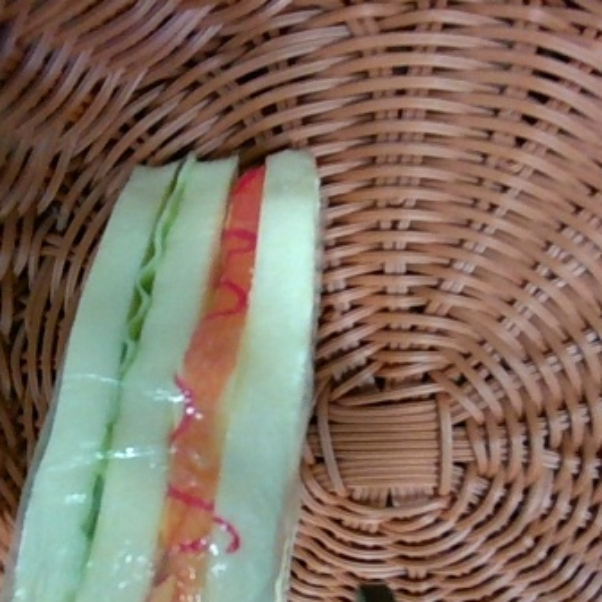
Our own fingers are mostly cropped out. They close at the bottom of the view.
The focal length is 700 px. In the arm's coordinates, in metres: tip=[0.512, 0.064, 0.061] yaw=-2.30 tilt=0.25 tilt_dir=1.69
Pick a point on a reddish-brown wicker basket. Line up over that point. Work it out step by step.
Reddish-brown wicker basket: pixel (538, 119)
Going straight down, the gripper lands at: (200, 501)
Offset right in the image: about 0.079 m
Offset up in the image: about 0.105 m
Image right, in the arm's axes = (cos(yaw), sin(yaw)) = (cos(-2.30), sin(-2.30)) = (-0.666, -0.746)
Image up, in the arm's axes = (-sin(yaw), cos(yaw)) = (0.746, -0.666)
Move = offset right * image right + offset up * image up = 0.079 * (-0.666, -0.746) + 0.105 * (0.746, -0.666) = (0.026, -0.129) m
Target = tip + move = (0.512, 0.064) + (0.026, -0.129) = (0.538, -0.065) m
Distance to move = sqrt(0.026^2 + (-0.129)^2) = 0.132 m
Lined up before the move (within 0.02 m)? 0.132 >= 0.02, so no
